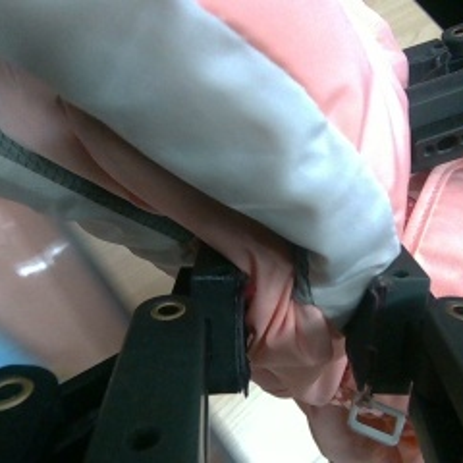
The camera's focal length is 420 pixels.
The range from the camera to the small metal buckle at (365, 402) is 9.2 cm.
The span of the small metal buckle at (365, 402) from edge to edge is 1.1 cm.
